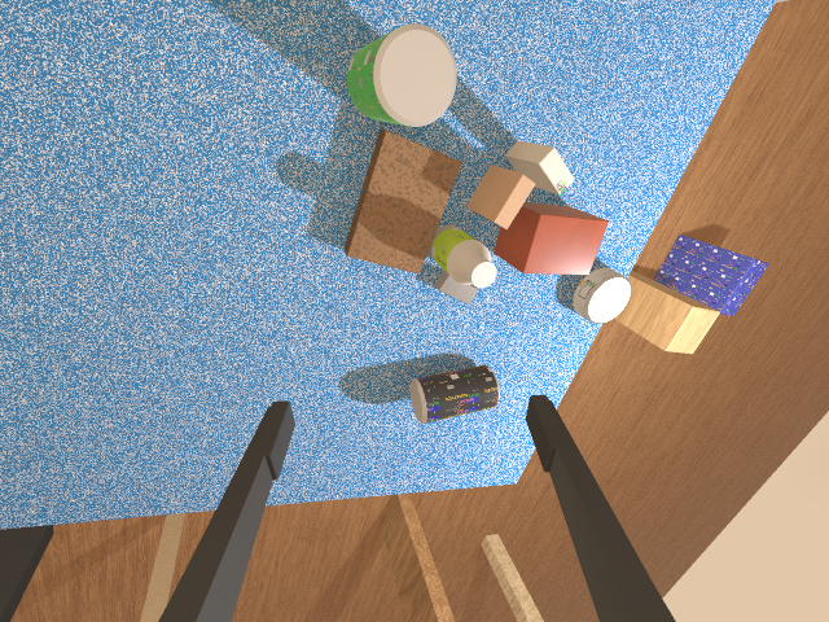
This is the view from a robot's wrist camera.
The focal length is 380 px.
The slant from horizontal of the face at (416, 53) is 0°.
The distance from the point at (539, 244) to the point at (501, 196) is 7.5 centimeters.
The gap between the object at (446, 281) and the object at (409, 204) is 4.1 centimeters.
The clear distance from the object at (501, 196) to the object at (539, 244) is 2.6 centimeters.
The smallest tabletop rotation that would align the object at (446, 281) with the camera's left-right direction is 33°.
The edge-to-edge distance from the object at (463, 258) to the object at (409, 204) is 0.7 centimeters.
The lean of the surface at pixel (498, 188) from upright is 0°.
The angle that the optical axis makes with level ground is 56°.
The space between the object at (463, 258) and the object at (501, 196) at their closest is 2.6 centimeters.
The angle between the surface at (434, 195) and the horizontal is 0°.
